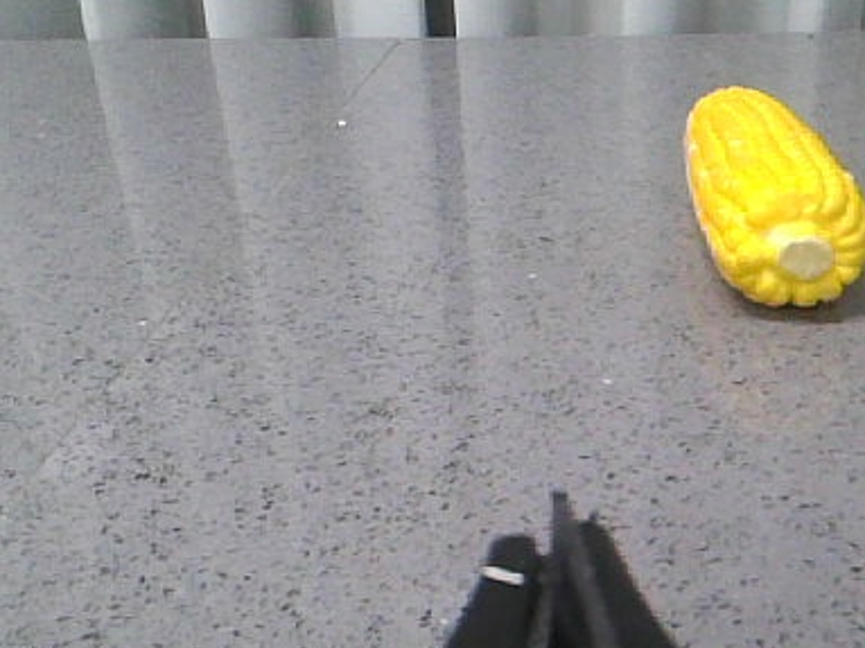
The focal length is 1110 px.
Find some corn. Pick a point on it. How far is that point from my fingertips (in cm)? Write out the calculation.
Where the fingertips would meet: at (563, 617), depth ≈ 11.7 cm
Corn: at (778, 197), depth ≈ 34.5 cm
Ahead = object depth - fingertip depth = 34.5 - 11.7 = 22.8 cm
Right of the fingertips ≈ 7.2 cm
Down from the fingertips ≈ -6.8 cm
Total distance = √(ahead² + right² + down²) = √(22.8² + 7.2² + (-6.8)²) = 24.9 cm
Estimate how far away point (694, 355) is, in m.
0.34
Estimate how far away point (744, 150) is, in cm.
37.8
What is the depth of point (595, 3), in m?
0.74
